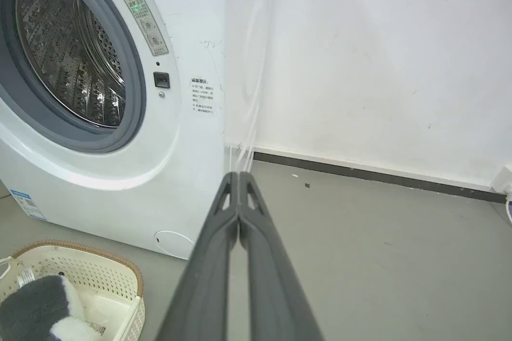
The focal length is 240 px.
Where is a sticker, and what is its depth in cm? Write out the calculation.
Pixel: (203, 104)
Endpoints: (201, 77), (203, 112)
Size in the image = √((203 - 201)² + (112 - 77)²) = 35 px
True size ≈ 4.6 cm
Depth = focal length × true size / size in the image = 240 × 4.6 / 35 = 31.5 cm
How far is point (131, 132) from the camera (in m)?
0.42
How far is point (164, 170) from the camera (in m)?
0.42
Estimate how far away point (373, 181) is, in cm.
91.9
